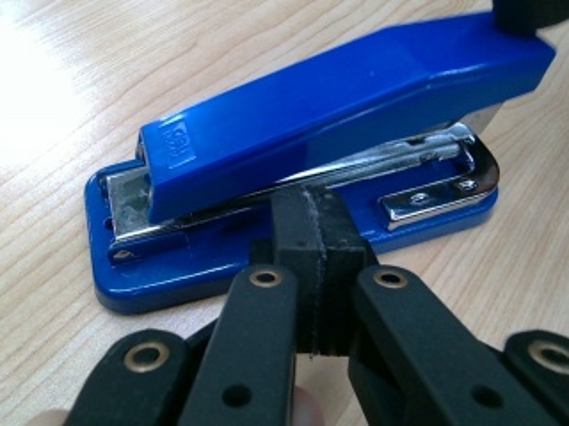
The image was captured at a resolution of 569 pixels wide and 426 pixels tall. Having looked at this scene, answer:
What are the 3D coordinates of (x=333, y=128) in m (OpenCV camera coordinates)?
(0.012, -0.020, 0.093)

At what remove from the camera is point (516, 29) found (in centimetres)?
10.2

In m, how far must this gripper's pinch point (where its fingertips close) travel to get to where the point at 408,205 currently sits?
0.034

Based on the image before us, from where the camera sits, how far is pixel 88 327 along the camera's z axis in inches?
4.13

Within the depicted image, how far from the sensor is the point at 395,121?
97 mm

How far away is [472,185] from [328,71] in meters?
0.060

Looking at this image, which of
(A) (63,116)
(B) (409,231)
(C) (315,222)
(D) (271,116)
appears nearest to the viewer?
(C) (315,222)

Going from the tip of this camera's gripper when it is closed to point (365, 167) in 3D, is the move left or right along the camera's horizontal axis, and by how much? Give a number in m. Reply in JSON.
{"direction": "right", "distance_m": 0.020}

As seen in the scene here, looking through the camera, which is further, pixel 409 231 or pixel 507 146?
pixel 507 146

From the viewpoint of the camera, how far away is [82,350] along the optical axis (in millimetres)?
101

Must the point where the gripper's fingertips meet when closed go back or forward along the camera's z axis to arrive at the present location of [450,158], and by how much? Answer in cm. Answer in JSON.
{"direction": "forward", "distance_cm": 1.9}

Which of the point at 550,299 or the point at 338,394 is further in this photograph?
the point at 550,299

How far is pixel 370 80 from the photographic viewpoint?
0.312 ft

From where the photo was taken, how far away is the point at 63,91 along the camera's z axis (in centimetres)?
15.7

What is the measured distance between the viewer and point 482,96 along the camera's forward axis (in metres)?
0.102

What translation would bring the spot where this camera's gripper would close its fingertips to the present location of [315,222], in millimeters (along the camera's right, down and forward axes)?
(2, 0, -39)

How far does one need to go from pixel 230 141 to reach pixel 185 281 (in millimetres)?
40

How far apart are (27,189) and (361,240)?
0.395ft

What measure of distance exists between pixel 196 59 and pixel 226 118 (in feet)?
0.310

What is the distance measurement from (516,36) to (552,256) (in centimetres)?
7.3

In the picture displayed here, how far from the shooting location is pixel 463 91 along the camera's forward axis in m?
0.098

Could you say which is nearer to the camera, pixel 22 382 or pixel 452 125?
pixel 22 382

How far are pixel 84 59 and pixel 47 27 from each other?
35mm

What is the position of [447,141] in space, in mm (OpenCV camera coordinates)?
(53, -23, 128)

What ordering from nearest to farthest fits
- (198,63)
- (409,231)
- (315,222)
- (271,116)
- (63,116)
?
(315,222)
(271,116)
(409,231)
(63,116)
(198,63)

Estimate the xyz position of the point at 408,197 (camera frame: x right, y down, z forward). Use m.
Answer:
(0.038, -0.005, 0.120)

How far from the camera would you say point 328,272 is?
65mm
